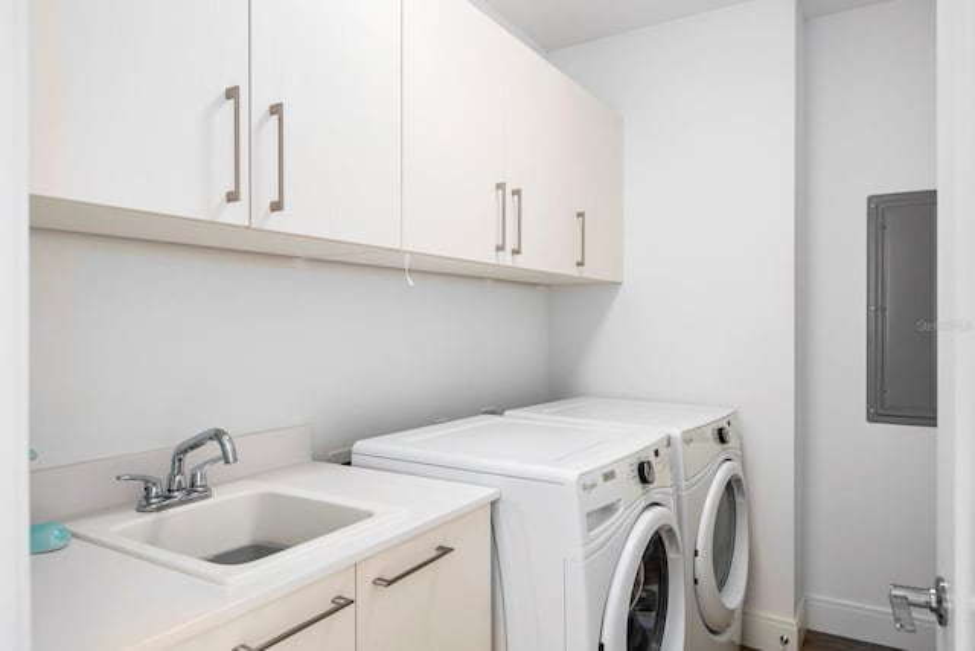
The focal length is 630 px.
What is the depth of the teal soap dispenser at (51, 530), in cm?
109.9
